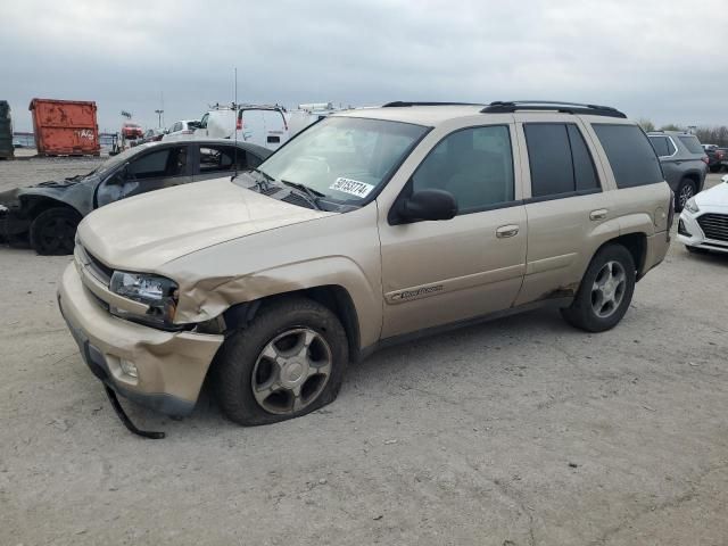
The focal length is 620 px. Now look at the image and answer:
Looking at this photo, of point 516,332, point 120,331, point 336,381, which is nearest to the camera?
point 120,331

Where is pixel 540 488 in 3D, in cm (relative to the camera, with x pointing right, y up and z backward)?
(86, -105, -302)

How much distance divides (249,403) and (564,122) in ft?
10.6

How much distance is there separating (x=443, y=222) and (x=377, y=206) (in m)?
0.49

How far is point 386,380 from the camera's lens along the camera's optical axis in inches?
165

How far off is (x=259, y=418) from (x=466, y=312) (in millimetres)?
1611

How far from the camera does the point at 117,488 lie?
114 inches

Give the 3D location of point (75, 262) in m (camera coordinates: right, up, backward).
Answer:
(-1.81, 0.07, -3.89)

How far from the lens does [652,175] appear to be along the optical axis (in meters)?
5.42

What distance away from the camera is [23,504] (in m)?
2.75

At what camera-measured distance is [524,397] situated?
402cm

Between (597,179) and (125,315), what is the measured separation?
144 inches

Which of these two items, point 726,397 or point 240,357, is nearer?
point 240,357

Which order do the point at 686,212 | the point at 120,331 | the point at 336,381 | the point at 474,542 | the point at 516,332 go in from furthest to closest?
the point at 686,212 > the point at 516,332 > the point at 336,381 > the point at 120,331 > the point at 474,542

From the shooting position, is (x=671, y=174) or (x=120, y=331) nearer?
(x=120, y=331)

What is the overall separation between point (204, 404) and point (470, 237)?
1.96 m

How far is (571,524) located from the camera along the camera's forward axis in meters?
2.77

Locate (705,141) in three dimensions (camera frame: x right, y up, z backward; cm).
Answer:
(2396, 921, -4356)

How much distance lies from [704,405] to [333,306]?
8.17ft

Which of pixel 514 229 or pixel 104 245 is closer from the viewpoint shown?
pixel 104 245

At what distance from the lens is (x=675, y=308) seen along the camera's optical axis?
6172 mm

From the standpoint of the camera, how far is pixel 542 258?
4.50 m

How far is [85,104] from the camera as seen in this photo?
2802cm
